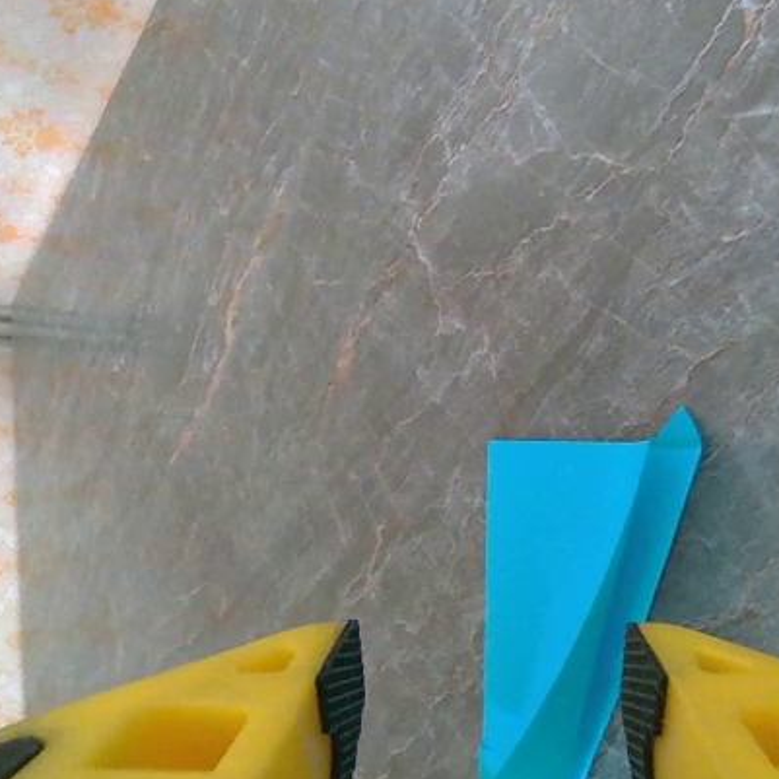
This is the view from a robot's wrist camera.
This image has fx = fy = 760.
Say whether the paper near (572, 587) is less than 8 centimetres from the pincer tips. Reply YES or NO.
NO.
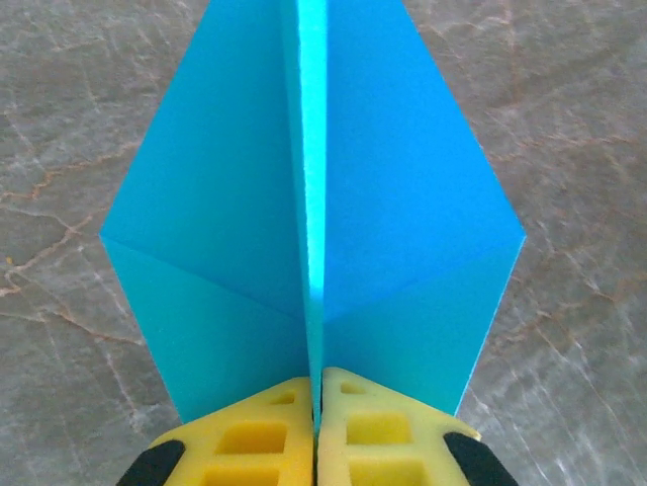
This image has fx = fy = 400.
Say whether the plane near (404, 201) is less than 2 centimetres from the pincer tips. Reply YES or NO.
NO.
